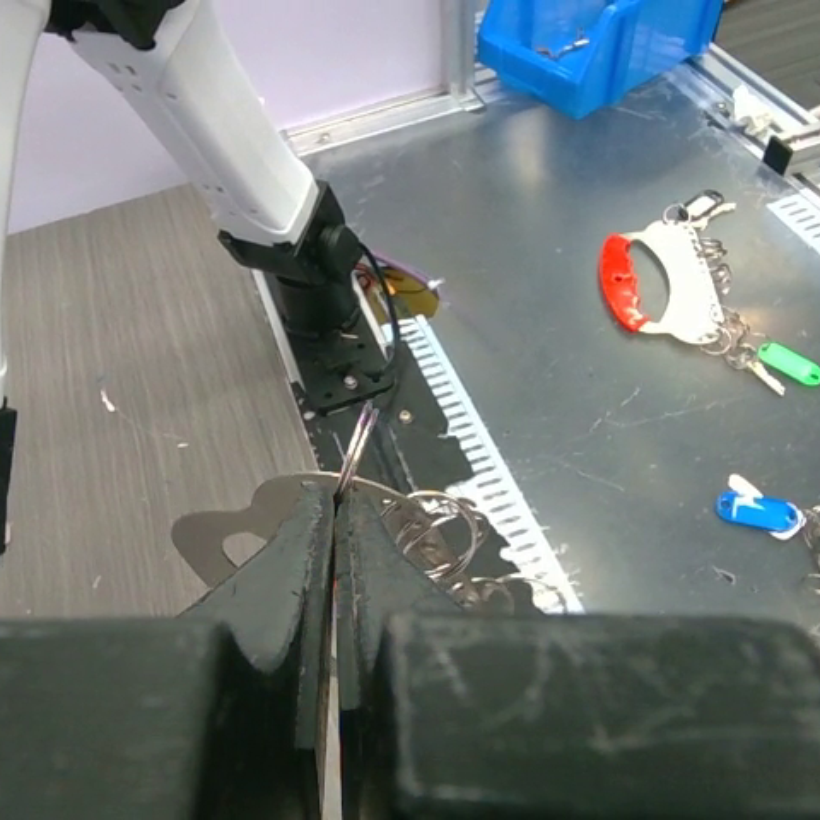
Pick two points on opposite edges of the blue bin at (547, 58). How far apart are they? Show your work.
Actual size ≈ 22.5 cm
Edge pixels: (480, 58), (685, 58)
Apparent size = 685 − 480 = 205 px
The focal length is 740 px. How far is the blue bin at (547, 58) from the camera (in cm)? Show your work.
Depth = focal length × actual size ÷ apparent size = 740 × 22.5 ÷ 205 = 81.2 cm
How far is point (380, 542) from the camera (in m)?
0.110
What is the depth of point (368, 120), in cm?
82.6
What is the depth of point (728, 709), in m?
0.032
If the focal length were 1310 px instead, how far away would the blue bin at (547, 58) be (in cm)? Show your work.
Depth = focal length × actual size ÷ apparent size = 1310 × 22.5 ÷ 205 = 143.8 cm
